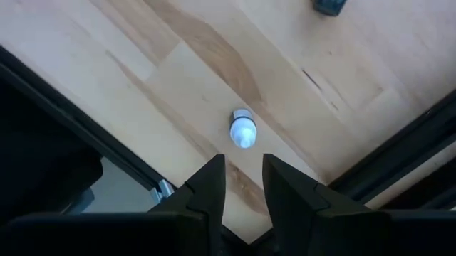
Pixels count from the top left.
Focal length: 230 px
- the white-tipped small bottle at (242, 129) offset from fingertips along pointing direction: 49 mm
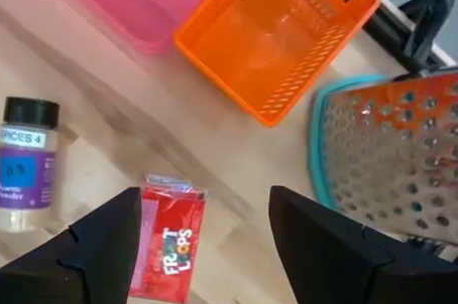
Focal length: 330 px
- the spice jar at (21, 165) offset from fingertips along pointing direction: 145 mm
